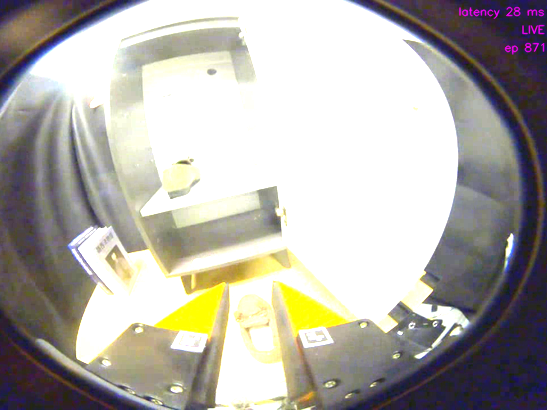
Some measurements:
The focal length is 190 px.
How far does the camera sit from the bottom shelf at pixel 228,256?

47.2 cm

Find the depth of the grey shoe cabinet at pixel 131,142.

33.1 cm

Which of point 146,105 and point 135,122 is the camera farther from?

Point 146,105

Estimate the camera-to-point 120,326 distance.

28.3 cm

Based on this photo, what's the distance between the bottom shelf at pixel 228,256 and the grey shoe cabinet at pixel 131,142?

42.7 cm

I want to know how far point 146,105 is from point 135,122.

15.9 cm

